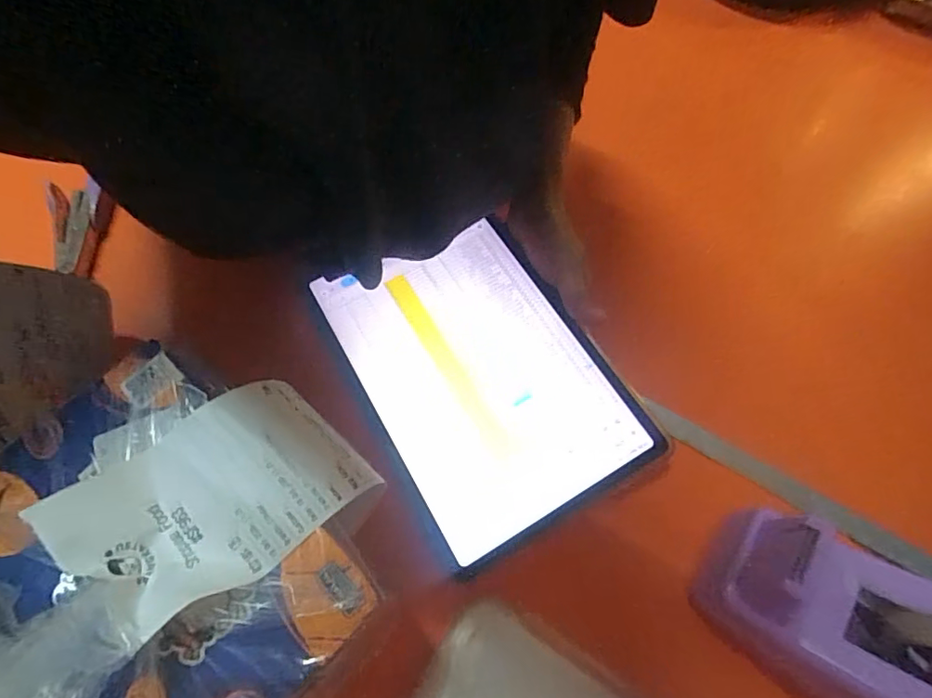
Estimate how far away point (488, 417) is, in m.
0.367
